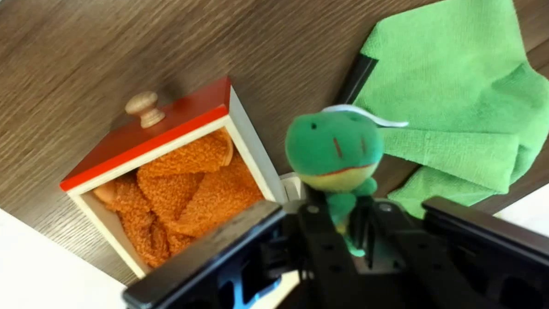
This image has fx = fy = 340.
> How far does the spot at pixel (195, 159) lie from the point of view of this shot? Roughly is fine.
23 centimeters
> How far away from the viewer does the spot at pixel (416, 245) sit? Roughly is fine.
10 centimeters
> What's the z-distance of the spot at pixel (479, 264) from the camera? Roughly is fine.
11 centimeters
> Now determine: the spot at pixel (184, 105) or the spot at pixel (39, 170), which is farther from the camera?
the spot at pixel (39, 170)
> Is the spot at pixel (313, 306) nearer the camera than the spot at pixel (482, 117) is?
yes
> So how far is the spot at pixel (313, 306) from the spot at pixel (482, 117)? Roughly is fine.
26 centimeters
